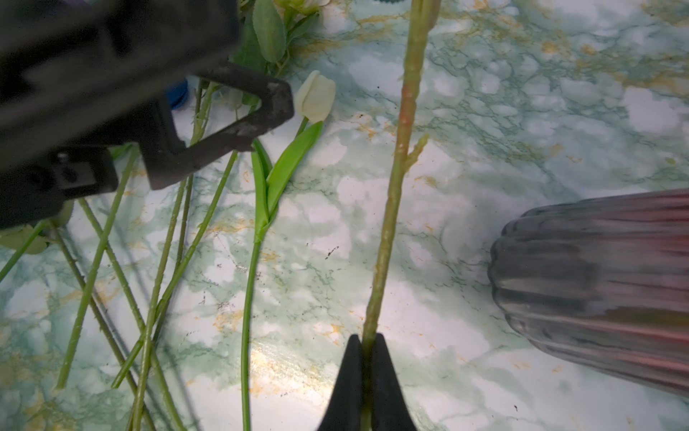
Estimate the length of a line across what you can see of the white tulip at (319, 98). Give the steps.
Real size ≈ 3.4 cm
Opposite edges: (301, 86), (331, 107)
Size in pixels = √((331 - 301)² + (107 - 86)²) = 37 px
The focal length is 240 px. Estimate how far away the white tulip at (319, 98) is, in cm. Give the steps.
Depth = focal length · real size / size in pixels = 240 · 3.4 / 37 = 22.1 cm
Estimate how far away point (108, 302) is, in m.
0.23
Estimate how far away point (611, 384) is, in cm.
18.4
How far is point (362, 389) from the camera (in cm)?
7.0
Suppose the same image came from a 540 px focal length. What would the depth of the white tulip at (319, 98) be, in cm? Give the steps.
Depth = focal length · real size / size in pixels = 540 · 3.4 / 37 = 49.6 cm
